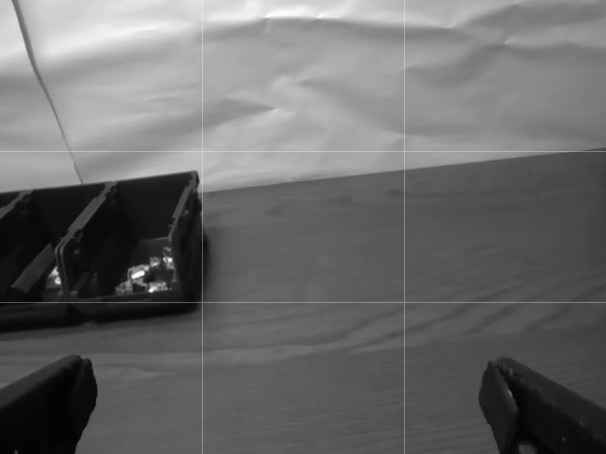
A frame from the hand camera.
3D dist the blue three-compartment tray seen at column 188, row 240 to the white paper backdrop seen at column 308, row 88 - 28 cm
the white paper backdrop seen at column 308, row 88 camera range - 55 cm
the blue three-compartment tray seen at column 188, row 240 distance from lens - 39 cm
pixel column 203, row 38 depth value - 51 cm
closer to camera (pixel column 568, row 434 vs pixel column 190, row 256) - Pixel column 568, row 434
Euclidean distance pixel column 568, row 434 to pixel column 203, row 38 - 54 cm
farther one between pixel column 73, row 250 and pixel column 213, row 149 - Pixel column 213, row 149
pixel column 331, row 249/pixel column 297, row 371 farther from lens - Pixel column 331, row 249
